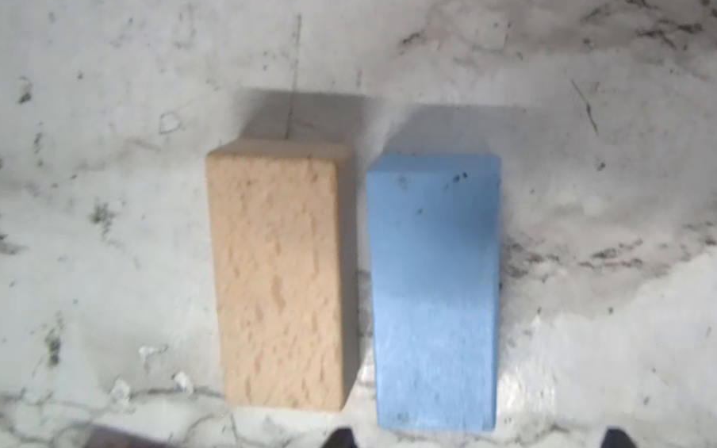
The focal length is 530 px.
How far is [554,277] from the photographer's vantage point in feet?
0.414

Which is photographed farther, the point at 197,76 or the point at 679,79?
the point at 197,76

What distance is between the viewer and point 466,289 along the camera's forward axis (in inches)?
4.62

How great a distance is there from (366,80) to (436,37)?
0.062 feet

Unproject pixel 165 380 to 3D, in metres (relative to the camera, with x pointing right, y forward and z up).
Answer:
(-0.049, 0.167, -0.039)

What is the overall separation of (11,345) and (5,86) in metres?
0.068

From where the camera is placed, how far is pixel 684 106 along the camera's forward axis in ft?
0.342

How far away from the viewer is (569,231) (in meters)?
0.121

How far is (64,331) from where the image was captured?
170 mm

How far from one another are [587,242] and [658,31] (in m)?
0.049

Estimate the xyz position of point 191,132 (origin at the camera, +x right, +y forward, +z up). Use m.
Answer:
(-0.038, 0.140, 0.021)

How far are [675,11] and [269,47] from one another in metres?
0.091

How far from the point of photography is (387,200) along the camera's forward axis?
115 mm

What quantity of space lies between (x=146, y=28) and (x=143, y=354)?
82 mm

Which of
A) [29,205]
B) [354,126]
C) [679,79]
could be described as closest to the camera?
[679,79]

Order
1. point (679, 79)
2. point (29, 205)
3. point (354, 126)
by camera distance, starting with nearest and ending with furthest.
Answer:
point (679, 79) → point (354, 126) → point (29, 205)

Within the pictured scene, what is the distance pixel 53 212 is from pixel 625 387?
15.2cm

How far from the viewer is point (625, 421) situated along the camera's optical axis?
0.439 ft

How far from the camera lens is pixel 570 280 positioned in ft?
0.411

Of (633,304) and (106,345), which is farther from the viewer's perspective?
(106,345)

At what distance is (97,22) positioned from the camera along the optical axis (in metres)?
0.137

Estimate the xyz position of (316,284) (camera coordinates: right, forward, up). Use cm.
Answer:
(-0.8, 12.7, -1.2)
